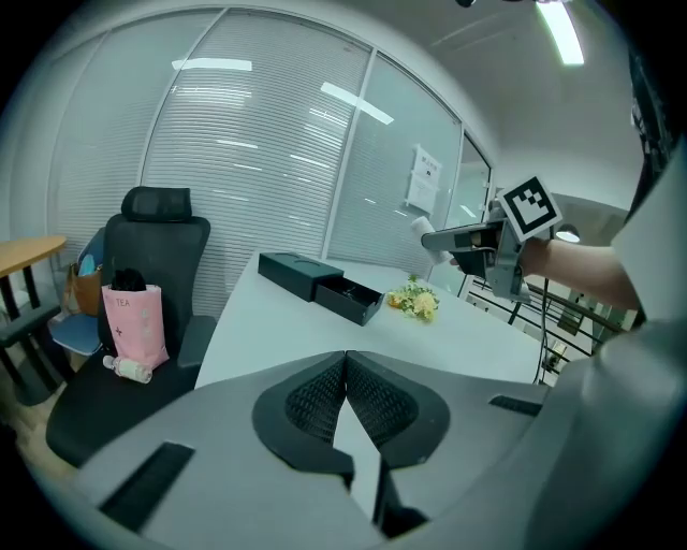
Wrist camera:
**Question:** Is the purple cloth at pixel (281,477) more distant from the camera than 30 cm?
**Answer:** I don't see the purple cloth anywhere in the frame.

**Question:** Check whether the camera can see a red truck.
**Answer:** nope

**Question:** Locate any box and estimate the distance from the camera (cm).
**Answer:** (301,269), 43 cm

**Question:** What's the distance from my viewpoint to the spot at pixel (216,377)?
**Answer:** 15 cm

